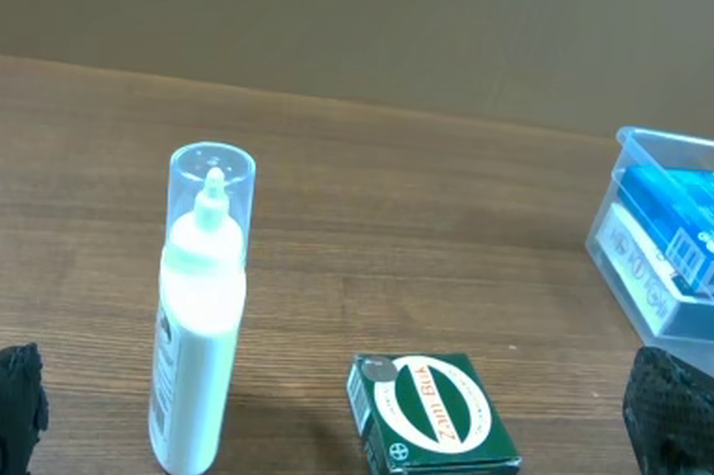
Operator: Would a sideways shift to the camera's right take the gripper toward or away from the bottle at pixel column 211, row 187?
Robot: Away from
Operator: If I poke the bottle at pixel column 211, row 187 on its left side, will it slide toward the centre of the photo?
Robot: Yes
